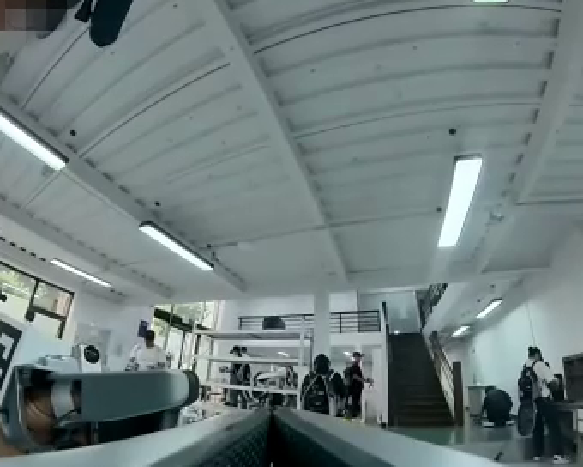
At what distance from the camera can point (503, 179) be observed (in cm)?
218.0

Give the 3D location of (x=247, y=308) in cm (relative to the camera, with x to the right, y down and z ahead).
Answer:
(-88.3, 150.1, 502.5)

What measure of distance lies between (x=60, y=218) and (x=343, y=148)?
377.8 centimetres

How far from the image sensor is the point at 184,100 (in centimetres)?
178.6

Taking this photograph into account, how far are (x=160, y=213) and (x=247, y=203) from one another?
1115mm

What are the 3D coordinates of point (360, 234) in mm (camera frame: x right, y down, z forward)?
(852, 0, 3165)

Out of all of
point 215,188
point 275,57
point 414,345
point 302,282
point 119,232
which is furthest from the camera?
point 414,345

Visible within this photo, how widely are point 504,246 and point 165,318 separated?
6.257 m

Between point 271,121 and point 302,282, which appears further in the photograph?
point 302,282

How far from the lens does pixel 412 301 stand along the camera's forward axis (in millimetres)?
5375

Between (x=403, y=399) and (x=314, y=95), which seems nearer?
(x=314, y=95)

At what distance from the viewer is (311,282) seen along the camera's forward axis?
418.9 centimetres

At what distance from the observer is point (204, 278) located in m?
4.384

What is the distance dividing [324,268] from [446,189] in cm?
204.4

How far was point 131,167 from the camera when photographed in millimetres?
2297

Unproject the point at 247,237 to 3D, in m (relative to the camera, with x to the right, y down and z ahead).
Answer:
(-0.557, 0.048, 3.288)

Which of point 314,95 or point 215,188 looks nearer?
point 314,95

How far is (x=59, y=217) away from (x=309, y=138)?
351.2 centimetres

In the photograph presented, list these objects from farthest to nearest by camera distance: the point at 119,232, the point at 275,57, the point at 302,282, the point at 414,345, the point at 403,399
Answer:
the point at 414,345 > the point at 403,399 > the point at 302,282 > the point at 119,232 > the point at 275,57

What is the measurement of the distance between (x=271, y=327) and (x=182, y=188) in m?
2.462

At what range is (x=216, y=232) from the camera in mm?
3215

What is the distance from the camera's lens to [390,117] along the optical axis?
1875mm

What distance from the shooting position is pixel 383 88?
1.693 m
